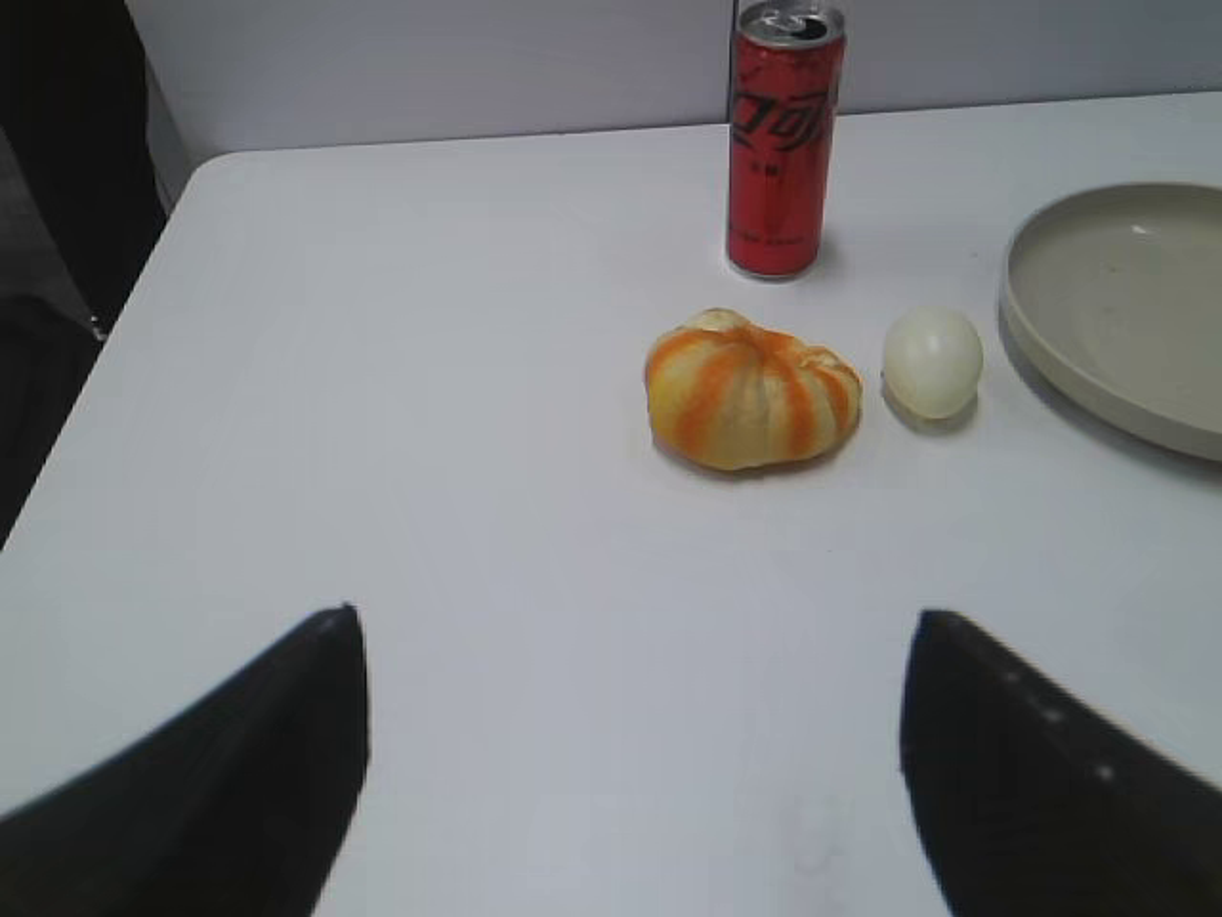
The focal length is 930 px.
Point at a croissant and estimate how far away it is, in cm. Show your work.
Pixel: (745, 396)
Edges: (647, 360), (844, 438)
Span in the image = sqrt((844 - 647)^2 + (438 - 360)^2) = 212 px
True span ≈ 9.5 cm
Distance = focal length * true span / span in the image = 930 * 9.5 / 212 = 41.7 cm
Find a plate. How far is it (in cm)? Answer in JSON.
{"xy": [1114, 272], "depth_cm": 50.6}
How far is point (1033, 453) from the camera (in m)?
0.424
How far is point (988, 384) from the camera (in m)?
0.457
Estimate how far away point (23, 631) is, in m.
0.382
